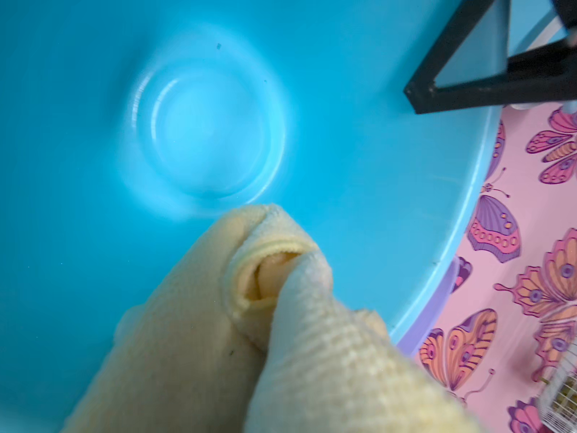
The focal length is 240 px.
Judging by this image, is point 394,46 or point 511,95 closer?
point 511,95

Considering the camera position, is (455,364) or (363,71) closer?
(363,71)

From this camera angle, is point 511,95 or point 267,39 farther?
point 267,39

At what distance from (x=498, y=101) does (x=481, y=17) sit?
1.23 inches

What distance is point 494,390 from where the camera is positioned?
482mm

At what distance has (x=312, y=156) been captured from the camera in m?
0.198

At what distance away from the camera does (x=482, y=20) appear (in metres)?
0.096

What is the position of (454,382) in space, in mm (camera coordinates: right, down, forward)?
(370, 343, 526)

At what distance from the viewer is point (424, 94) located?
119 mm

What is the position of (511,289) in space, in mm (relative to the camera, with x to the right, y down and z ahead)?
(476, 146, 498)

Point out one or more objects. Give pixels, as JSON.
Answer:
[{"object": "cloth", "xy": [191, 338]}]

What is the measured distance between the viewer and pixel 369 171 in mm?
168

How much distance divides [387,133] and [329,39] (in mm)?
68

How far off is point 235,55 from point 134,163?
0.357 feet

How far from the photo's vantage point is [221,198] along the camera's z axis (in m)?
0.214

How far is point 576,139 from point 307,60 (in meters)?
0.672

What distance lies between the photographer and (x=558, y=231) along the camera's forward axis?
0.471m

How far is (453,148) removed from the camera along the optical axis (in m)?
0.134
